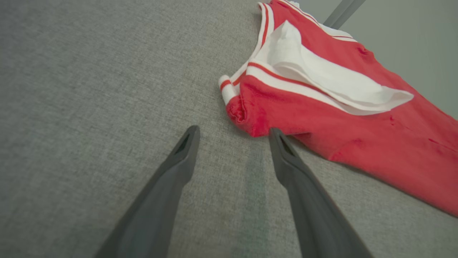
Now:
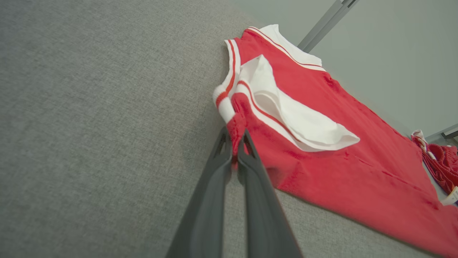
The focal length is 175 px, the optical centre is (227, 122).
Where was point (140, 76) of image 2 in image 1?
[88, 126]
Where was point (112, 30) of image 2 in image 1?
[53, 50]
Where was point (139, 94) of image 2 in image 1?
[84, 161]
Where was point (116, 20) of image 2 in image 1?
[62, 32]
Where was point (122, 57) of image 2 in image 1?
[62, 96]
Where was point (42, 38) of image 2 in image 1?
out of view
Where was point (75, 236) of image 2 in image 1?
out of view
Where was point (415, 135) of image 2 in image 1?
out of view
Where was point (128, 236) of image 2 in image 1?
out of view
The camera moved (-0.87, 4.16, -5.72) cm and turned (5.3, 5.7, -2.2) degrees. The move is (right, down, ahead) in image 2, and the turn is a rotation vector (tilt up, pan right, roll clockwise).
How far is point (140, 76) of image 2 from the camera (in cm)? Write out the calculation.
Same point in image 1: (88, 126)
Lens distortion: small
With the camera's turn undone = (88, 126) rotated by (-5.3, -5.7, 2.2) degrees = (56, 137)
Shift in x = 56 − 140 = -84 px
Pixels from centre = 56 − 227 = -171 px
Depth = (focal length × move right − pixels from centre × move ahead) / shift = (175 × (-0.87) − (-171) × (-5.72)) / (-84) = (-152.25 − 978.12) / (-84) = -1130.37 / (-84) = 13.5 cm
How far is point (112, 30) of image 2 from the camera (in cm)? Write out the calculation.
Same point in image 1: (53, 50)
Lens distortion: too large to triangulate
Depth ≈ 14.4 cm
